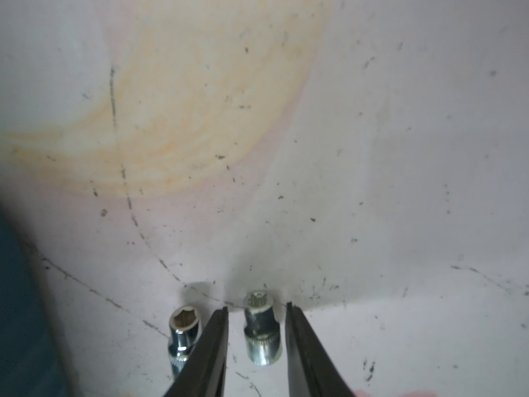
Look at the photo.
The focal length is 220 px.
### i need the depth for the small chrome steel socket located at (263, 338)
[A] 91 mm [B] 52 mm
[A] 91 mm

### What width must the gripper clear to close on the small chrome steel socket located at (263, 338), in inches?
0.6 in

